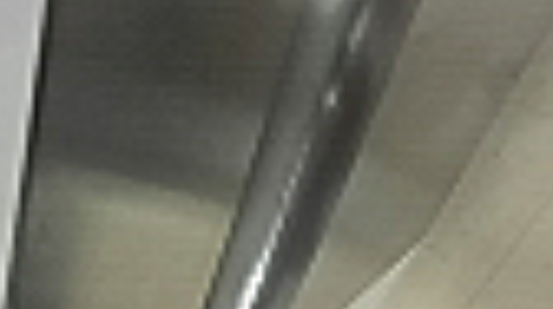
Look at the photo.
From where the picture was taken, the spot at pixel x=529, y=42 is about 0.711m away.
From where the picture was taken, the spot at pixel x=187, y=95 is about 0.178m away.
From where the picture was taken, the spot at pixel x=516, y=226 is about 0.904m away.
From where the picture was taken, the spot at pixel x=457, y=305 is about 0.984m away.
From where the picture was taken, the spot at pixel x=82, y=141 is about 0.152m away.
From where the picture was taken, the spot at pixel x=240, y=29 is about 0.176m away.
